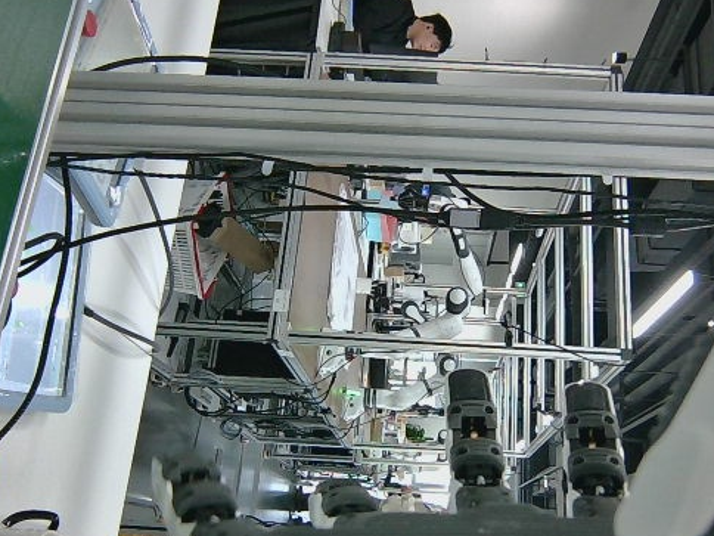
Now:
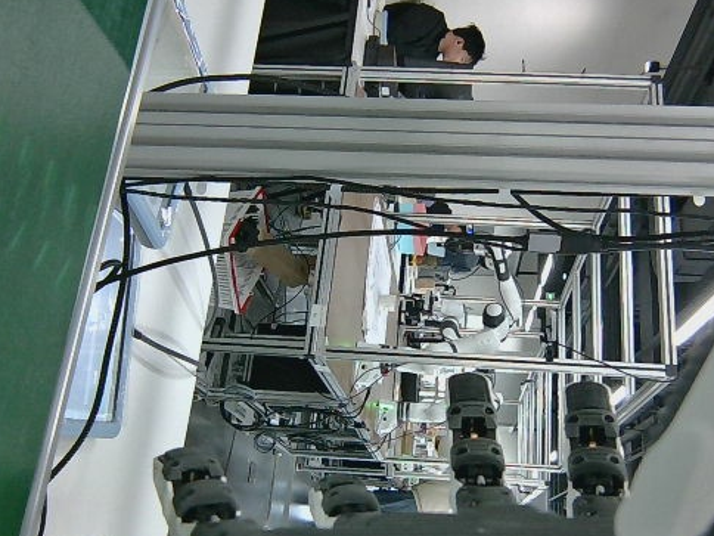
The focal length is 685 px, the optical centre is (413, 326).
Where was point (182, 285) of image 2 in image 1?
[136, 266]
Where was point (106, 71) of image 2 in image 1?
[33, 44]
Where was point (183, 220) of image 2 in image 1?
[136, 202]
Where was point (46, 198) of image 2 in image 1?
out of view
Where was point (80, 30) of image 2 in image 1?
[3, 6]
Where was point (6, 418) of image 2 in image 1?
out of view
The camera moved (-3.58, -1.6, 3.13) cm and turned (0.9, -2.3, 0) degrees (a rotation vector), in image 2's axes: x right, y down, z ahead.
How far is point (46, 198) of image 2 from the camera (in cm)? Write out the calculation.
In image 1: out of view, so can't triangulate
Depth ≈ 29.9 cm
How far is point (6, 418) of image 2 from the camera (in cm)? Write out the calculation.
In image 1: out of view, so can't triangulate
Depth ≈ 27.7 cm
